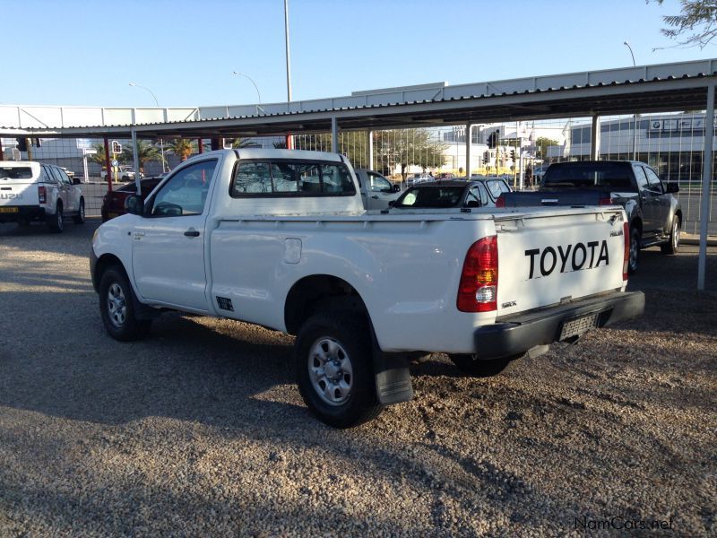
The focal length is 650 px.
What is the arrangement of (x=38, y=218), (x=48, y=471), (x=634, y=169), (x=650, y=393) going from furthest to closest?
(x=38, y=218) > (x=634, y=169) > (x=650, y=393) > (x=48, y=471)

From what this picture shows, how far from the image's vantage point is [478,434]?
4512 millimetres

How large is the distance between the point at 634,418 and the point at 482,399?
1.12m

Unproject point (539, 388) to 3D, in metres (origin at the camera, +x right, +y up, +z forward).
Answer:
(1.51, -1.00, 5.44)

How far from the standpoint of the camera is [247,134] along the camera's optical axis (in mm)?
23281

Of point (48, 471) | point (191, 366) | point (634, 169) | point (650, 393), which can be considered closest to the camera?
point (48, 471)

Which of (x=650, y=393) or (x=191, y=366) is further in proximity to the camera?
(x=191, y=366)

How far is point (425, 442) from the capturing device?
439cm

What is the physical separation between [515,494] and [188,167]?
4275 mm

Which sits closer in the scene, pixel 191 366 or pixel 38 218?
pixel 191 366

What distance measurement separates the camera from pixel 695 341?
6863mm

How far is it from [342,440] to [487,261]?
162cm

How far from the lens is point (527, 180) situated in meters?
38.4

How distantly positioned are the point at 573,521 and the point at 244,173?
407 centimetres

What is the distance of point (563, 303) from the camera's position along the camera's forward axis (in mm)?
4500

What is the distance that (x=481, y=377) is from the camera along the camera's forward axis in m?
5.74

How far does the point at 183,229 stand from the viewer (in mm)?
5949

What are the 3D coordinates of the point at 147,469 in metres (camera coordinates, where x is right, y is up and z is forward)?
(-1.31, -1.24, 4.05)

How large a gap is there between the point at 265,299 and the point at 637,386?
10.4 ft

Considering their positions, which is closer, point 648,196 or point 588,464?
point 588,464

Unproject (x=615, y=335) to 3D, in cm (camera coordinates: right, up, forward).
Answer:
(281, -73, 714)

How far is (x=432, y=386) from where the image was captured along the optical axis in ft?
18.2

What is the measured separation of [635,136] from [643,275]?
35.2 feet
